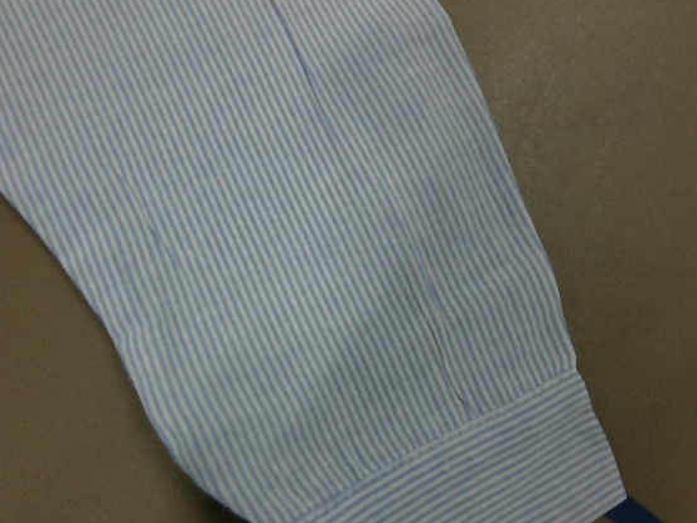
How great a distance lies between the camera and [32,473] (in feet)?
0.535

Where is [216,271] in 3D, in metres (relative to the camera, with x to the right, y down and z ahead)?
(-0.041, 0.003, 0.178)

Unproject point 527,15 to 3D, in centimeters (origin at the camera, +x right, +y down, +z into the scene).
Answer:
(6.2, -8.5, 20.4)

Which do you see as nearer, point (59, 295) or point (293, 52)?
point (59, 295)

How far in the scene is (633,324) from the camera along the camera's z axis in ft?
0.624

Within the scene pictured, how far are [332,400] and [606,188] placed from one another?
0.376 feet

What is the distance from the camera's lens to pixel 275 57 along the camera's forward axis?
0.191m

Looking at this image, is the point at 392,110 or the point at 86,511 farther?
the point at 392,110

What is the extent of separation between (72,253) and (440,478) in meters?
0.130

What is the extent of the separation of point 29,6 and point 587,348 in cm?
20.9

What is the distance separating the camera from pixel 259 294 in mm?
178

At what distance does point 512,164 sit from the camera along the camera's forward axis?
194 mm

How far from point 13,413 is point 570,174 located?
18.8 centimetres

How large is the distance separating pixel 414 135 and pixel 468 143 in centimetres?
1.8

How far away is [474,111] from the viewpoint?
196 mm

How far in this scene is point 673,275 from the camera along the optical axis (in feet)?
0.638

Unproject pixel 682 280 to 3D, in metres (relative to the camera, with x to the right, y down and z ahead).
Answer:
(0.110, 0.006, 0.195)

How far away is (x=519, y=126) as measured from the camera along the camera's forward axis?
19.7 cm

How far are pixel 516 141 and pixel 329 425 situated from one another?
4.34 inches

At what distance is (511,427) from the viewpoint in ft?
0.591

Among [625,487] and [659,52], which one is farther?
[659,52]
